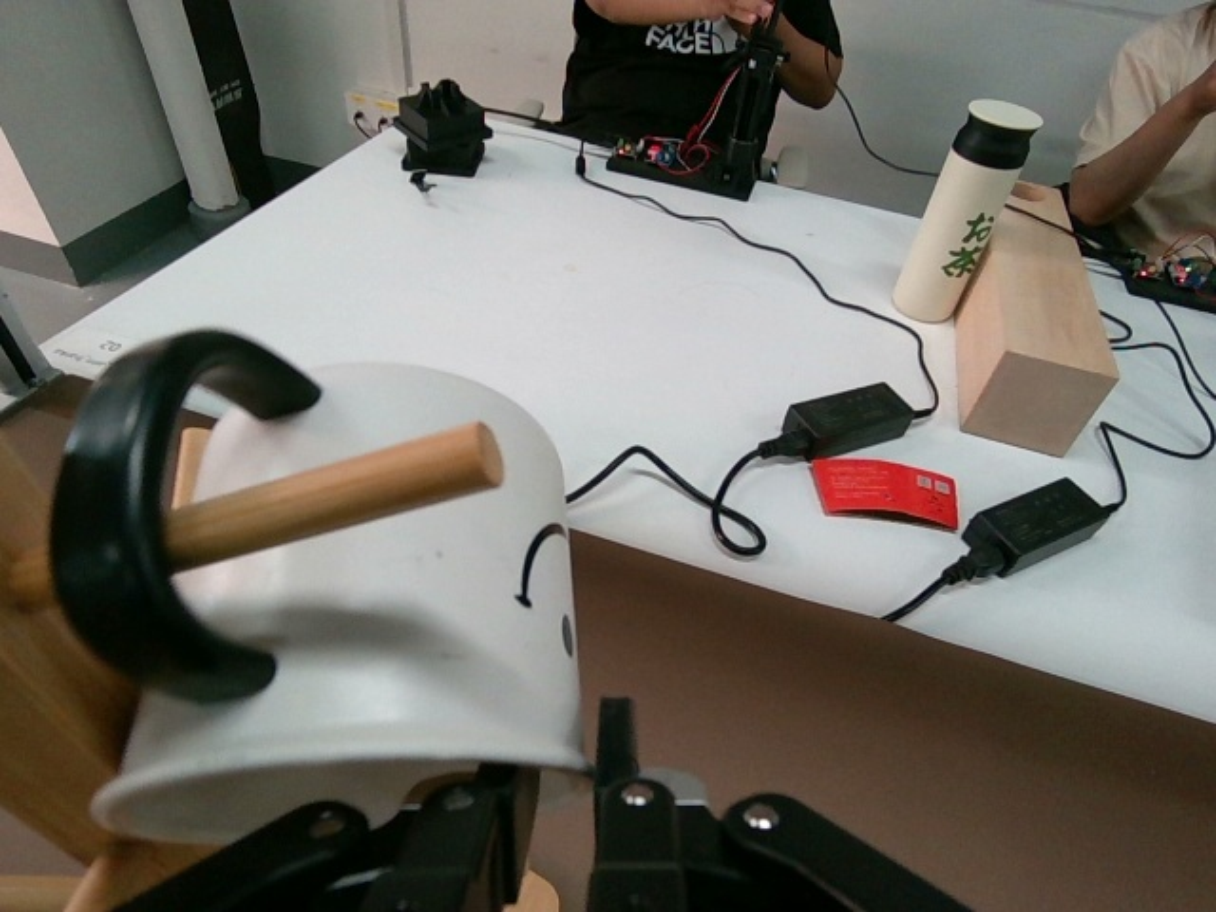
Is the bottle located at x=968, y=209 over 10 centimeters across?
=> No.
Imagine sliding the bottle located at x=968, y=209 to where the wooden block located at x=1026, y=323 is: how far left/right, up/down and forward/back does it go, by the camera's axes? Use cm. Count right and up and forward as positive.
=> [1.6, -12.4, -7.2]
